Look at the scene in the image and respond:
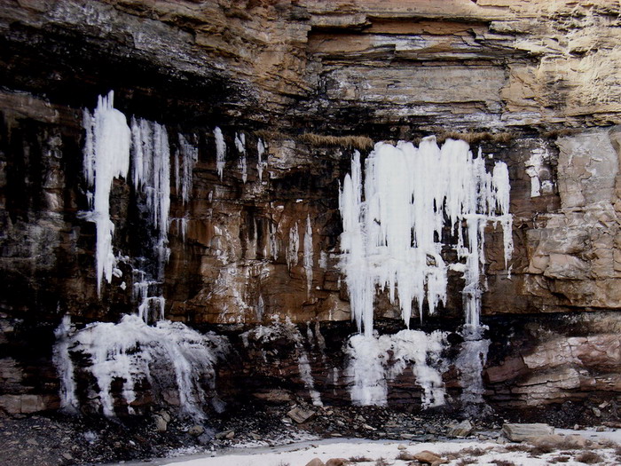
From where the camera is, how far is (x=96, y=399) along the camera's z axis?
1437 cm

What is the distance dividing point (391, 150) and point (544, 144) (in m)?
4.12

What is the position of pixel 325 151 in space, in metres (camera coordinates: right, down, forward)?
(0.39, -2.18, 18.50)

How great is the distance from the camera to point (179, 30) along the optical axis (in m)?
16.7

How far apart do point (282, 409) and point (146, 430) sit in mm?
3700

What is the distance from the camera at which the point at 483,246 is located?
18.6 meters

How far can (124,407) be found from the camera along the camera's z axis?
1459cm

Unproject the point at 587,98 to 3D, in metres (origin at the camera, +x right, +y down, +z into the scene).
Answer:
(7.43, -3.61, 18.59)

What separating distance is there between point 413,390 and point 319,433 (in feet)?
10.3

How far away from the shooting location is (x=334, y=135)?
62.6 feet

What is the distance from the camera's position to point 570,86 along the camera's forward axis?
18781 millimetres

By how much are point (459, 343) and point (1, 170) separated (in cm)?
1182

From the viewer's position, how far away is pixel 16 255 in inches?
552

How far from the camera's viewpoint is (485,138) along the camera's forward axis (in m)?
19.0

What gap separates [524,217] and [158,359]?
10105 millimetres

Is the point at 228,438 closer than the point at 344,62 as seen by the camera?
Yes

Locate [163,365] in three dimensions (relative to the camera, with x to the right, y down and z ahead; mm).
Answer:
(-3326, 2995, 15727)

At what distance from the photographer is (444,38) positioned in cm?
1920

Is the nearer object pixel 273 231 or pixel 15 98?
pixel 15 98

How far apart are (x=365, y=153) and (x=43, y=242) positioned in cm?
863

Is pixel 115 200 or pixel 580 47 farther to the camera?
pixel 580 47
